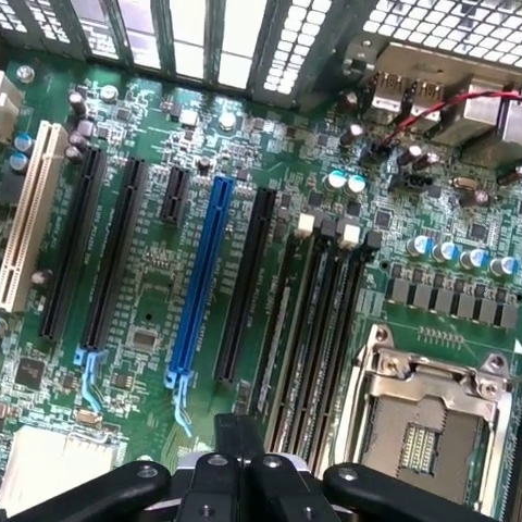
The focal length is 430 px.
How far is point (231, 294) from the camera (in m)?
0.200
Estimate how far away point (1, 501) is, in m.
0.186
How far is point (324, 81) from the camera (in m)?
0.203
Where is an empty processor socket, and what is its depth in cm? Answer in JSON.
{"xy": [425, 436], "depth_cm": 19.6}
